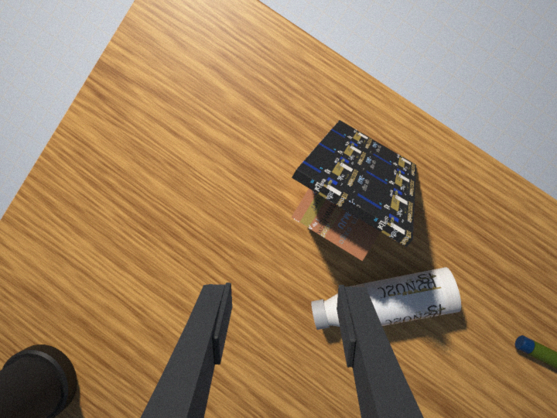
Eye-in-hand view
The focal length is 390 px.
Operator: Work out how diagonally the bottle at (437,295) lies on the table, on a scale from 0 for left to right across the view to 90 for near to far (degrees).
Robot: 13
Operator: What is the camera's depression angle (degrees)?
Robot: 83
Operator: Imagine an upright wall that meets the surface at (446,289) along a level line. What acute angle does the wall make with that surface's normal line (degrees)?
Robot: 18
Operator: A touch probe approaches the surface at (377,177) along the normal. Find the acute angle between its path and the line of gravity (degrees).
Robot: 65
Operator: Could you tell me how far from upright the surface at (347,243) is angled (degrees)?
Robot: 90
